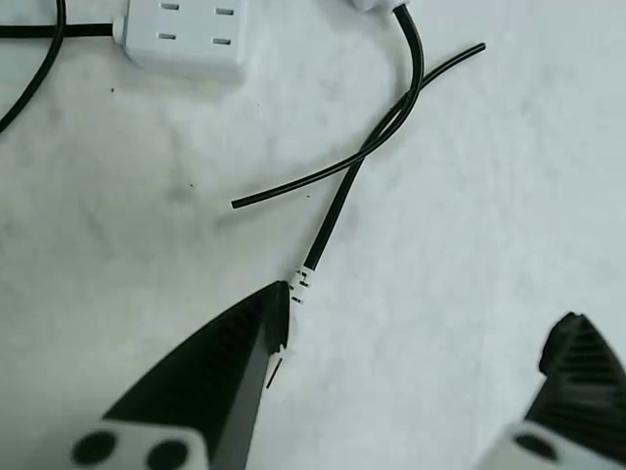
Operator: the depth at the point at (542,228)?
Robot: 19.9 centimetres
Operator: Which object lies further away from the lens, the point at (292,352) or the point at (123,409)?
Robot: the point at (292,352)
Operator: what depth is the point at (166,86) at
Robot: 19.5 centimetres
Operator: Compute the depth of the point at (540,340) in camera coordinates.
Robot: 19.9 centimetres
Operator: Estimate the distance from the camera to the point at (55,314).
Robot: 19.4 centimetres
Operator: Estimate, in the real 3D scene, the distance from the point at (123,409) to the point at (55,314).
Robot: 13.6 centimetres
Operator: Please tell me the depth of the point at (229,291) as seen from the camera.
Robot: 19.5 centimetres
